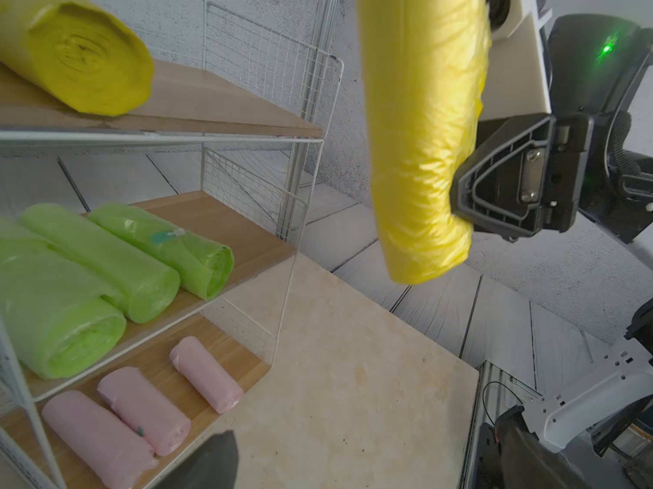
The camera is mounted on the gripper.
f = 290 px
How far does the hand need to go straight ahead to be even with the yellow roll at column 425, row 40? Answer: 72 mm.
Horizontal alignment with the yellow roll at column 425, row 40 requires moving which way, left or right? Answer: For the yellow roll at column 425, row 40, it's right.
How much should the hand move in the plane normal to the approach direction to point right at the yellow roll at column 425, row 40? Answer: The gripper should go 24 mm right and 112 mm up.
